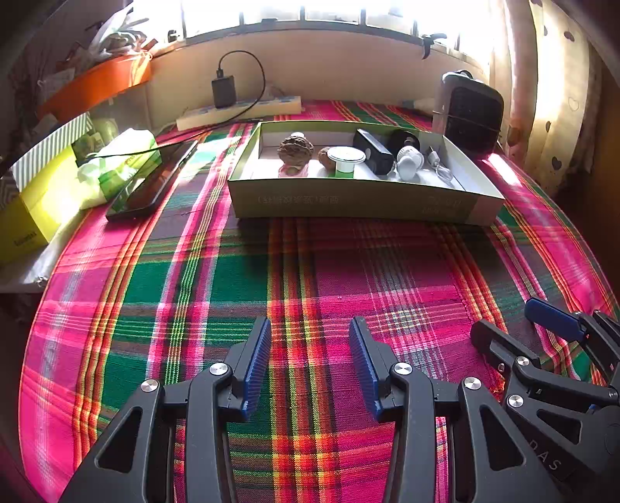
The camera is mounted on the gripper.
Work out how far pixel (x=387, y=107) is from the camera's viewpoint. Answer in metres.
Roughly 0.470 metres

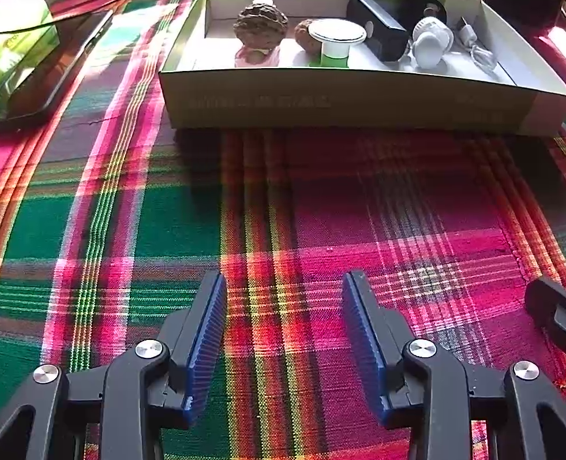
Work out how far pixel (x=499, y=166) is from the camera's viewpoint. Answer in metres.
Roughly 0.166 metres

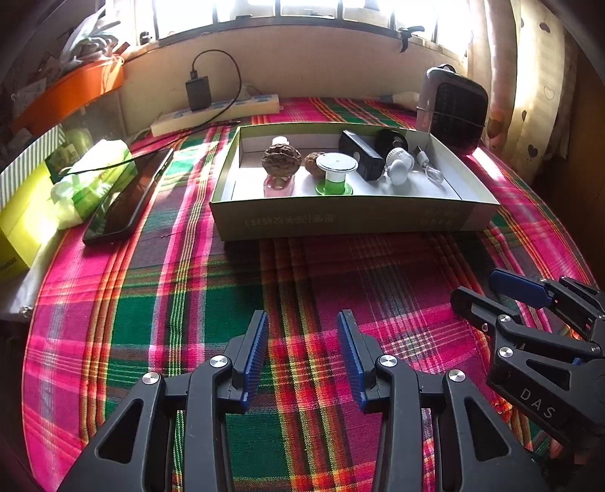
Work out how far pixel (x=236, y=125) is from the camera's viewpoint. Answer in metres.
Roughly 0.333 metres

